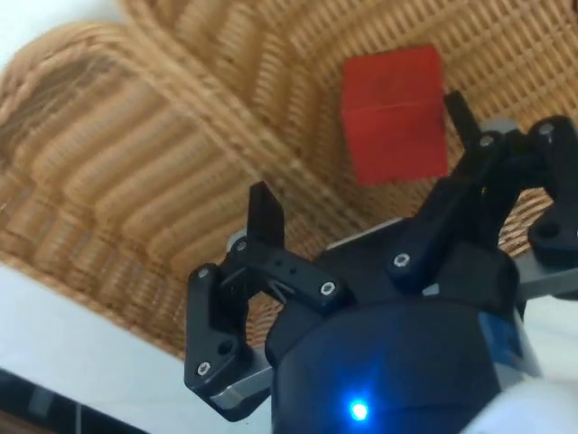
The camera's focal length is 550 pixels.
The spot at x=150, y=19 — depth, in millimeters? Maybe 234 mm.
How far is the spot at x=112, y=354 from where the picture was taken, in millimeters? 573 mm from the camera.
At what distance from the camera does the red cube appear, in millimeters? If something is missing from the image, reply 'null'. About 270 mm.
